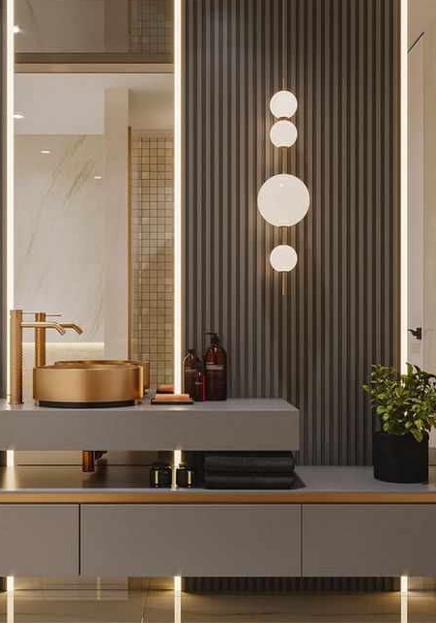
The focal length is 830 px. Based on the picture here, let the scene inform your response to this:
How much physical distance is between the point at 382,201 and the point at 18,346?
155cm

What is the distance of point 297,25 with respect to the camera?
3.34 meters

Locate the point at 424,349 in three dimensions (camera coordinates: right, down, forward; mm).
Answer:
(832, 152, 3406)

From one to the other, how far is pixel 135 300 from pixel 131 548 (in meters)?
0.96

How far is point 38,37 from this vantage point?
10.9 feet

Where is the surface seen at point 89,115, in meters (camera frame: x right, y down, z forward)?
(-0.52, -0.79, 3.30)

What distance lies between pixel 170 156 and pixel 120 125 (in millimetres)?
237

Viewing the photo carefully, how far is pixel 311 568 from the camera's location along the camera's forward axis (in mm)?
2919

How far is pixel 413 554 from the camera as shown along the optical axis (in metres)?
2.91

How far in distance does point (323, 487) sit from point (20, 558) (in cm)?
108

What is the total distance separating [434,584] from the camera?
341 cm

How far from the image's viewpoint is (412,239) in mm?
3372

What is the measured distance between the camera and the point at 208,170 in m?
3.35

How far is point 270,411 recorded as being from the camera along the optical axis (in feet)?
9.67

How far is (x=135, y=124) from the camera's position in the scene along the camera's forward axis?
332 centimetres

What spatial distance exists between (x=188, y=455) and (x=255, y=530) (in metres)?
0.56

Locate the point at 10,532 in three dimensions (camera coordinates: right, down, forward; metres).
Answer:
(-0.72, 0.76, 2.90)

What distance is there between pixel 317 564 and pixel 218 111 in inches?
69.2
